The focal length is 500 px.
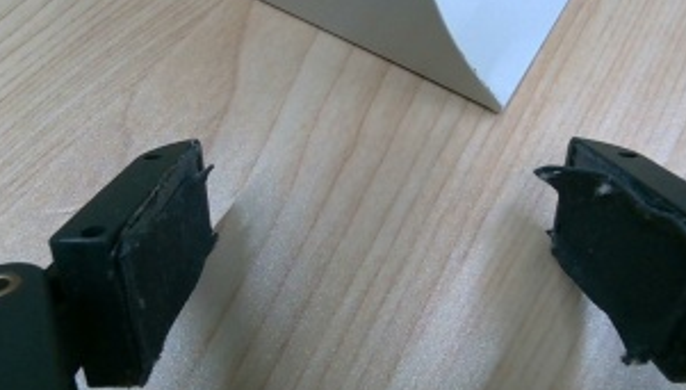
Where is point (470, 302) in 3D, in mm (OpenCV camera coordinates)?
(25, 21, 99)

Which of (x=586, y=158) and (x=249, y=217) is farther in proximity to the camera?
(x=249, y=217)

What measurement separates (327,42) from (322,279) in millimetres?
62

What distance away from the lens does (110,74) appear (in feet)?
0.40

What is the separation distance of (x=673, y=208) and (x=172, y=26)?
11.9 centimetres

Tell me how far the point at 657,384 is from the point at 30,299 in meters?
0.10

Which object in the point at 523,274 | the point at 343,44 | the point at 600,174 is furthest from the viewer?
the point at 343,44

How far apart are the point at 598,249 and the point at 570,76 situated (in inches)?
2.27

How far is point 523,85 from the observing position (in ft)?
0.40

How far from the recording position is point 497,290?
10.0 cm

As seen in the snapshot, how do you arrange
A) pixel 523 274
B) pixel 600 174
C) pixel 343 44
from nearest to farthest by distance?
pixel 600 174, pixel 523 274, pixel 343 44

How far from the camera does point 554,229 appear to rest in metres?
0.10

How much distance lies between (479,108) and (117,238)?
87 mm

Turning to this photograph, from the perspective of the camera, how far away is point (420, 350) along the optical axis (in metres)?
0.10

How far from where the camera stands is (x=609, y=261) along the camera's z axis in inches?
3.11

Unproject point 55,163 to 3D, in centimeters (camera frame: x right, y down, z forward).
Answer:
(-6.6, -0.7, 11.3)

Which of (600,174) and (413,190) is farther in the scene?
(413,190)

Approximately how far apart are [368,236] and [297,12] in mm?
63

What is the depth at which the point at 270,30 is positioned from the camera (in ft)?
0.42

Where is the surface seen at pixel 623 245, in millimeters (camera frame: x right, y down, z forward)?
(43, 8, 76)

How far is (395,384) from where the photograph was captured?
93mm

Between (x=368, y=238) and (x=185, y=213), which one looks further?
(x=368, y=238)

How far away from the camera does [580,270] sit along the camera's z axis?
8.8cm
